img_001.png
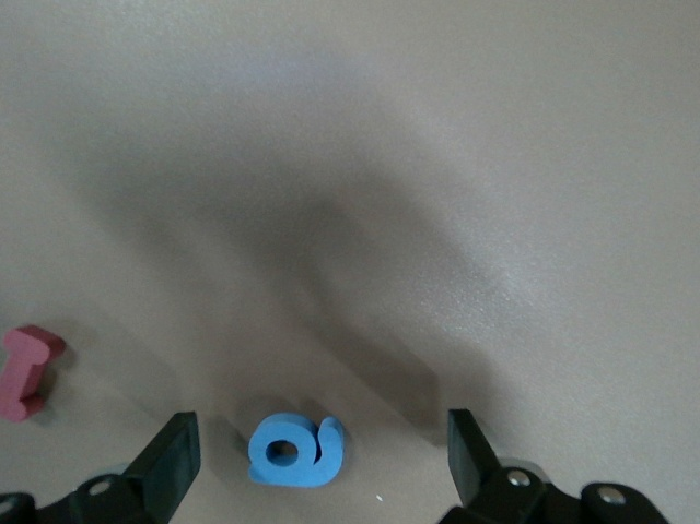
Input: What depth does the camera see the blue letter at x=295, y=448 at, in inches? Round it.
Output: About 6 inches.
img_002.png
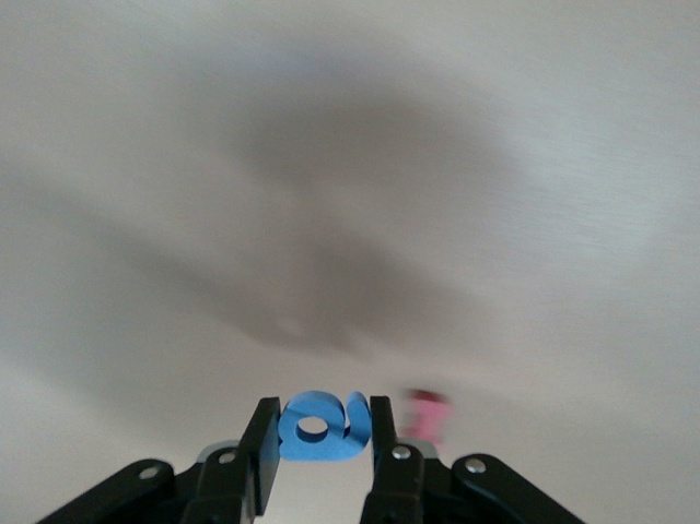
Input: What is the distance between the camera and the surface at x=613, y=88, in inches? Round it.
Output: About 6 inches.
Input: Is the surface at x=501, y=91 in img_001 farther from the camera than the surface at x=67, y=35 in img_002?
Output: No.
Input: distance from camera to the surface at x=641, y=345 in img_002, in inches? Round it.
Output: About 7 inches.
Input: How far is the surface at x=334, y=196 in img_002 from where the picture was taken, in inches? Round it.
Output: About 7 inches.
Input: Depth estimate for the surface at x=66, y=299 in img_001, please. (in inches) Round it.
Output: About 6 inches.
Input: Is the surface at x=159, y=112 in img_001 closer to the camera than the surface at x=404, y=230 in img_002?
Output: Yes.
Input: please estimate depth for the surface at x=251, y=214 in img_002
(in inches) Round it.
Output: About 8 inches.
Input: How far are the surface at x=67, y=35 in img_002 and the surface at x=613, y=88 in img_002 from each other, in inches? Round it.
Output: About 9 inches.
